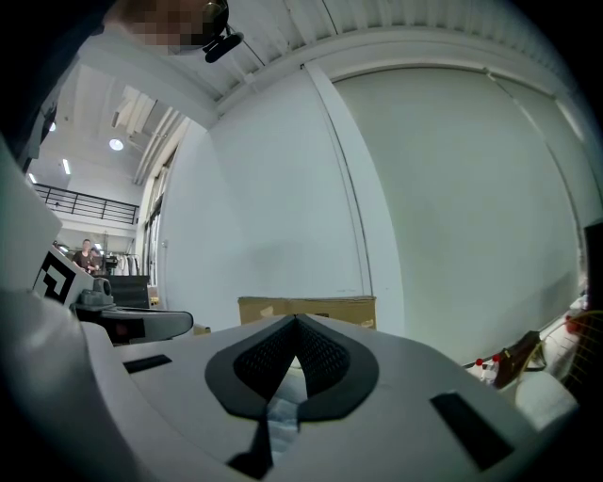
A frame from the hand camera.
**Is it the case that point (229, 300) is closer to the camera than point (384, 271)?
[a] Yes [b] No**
[b]

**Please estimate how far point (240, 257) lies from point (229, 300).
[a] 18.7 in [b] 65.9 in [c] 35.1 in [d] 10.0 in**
[d]

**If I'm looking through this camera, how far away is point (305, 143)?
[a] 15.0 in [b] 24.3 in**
[b]

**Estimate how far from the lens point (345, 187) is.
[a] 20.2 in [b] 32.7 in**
[a]

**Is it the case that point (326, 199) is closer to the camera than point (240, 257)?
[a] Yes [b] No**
[a]

